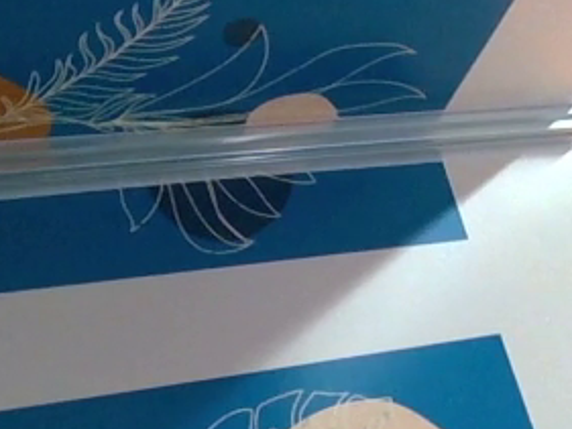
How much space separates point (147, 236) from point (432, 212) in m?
0.318

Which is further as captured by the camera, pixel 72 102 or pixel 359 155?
pixel 359 155

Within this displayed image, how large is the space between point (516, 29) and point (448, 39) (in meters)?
0.072

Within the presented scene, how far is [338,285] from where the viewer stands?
82.3cm

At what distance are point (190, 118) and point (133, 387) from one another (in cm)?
27.4

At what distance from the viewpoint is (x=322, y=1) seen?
71.5cm

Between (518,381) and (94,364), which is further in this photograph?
(518,381)

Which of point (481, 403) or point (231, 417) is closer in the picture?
point (231, 417)

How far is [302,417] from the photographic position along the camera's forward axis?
74.3 cm

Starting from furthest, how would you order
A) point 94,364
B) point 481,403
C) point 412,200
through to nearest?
point 412,200, point 481,403, point 94,364

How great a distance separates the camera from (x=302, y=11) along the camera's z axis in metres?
0.718

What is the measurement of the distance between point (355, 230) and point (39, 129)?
337 mm

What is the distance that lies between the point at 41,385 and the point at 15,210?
18.0 cm

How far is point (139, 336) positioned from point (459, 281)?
34.7 cm

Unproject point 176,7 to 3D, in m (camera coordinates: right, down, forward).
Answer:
(-0.091, -0.170, 0.673)

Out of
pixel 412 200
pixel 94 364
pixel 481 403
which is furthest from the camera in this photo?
pixel 412 200

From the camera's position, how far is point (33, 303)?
731 millimetres

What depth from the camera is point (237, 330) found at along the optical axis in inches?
30.33

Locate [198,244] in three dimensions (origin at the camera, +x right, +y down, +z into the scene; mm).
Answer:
(-88, 32, 805)

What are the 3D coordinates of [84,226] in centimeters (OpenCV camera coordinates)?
(-19.8, 1.3, 78.4)

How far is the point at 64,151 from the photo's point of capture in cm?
79.0

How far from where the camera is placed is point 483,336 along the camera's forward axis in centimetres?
83.6

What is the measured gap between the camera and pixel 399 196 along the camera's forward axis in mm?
896
